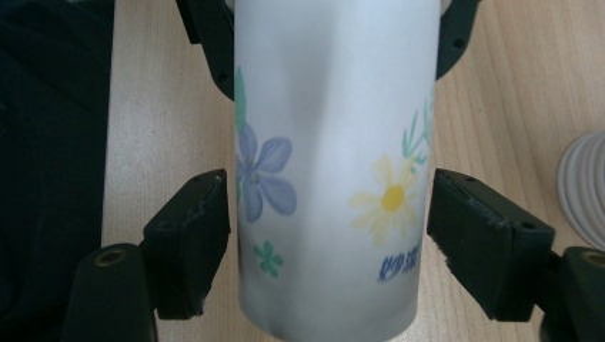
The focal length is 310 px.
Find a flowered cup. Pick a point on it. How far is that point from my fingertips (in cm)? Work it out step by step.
Where the fingertips would meet: at (326, 188), depth ~ 11.2 cm
Flowered cup: at (337, 56), depth ~ 5.3 cm
Ahead = object depth - fingertip depth = 5.3 - 11.2 = -5.9 cm
Right of the fingertips ~ -0.3 cm
Down from the fingertips ~ -2.6 cm
Total distance = sqrt(ahead**2 + right**2 + down**2) = sqrt((-5.9)**2 + (-0.3)**2 + (-2.6)**2) = 6.5 cm
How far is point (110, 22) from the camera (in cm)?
24.4
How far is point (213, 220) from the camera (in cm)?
7.6
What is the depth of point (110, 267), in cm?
5.7
